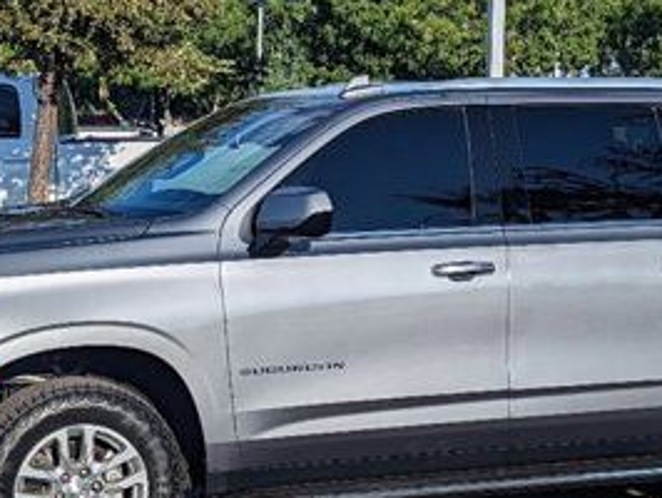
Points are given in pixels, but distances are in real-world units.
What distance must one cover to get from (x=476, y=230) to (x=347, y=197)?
20.0 inches

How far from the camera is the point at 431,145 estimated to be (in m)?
6.82

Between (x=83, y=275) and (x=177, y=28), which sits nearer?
(x=83, y=275)

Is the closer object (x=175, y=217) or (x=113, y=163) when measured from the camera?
(x=175, y=217)

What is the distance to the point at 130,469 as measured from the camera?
6.29m

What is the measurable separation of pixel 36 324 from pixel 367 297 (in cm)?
119

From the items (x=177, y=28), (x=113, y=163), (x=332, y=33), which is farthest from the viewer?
(x=332, y=33)

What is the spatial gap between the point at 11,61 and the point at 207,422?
7.08m

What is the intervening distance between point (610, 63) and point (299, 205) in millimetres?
55293

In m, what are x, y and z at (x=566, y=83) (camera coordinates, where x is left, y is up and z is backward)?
(-0.95, 0.67, -7.12)

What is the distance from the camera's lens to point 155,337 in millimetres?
6250

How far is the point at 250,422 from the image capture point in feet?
20.9

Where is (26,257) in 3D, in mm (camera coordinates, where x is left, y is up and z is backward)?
(1051, -30, -6189)

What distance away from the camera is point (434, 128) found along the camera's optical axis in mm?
6826

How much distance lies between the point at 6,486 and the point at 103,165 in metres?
9.58

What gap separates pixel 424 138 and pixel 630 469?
5.04 ft

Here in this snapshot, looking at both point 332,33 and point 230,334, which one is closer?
point 230,334

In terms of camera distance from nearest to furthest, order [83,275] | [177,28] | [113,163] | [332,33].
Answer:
1. [83,275]
2. [177,28]
3. [113,163]
4. [332,33]

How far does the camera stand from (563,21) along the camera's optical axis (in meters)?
56.5

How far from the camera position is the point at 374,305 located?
21.3 feet

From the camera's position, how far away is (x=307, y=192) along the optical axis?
628 cm

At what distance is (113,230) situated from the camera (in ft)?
21.0

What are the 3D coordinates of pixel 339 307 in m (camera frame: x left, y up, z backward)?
(-0.03, -0.21, -6.44)
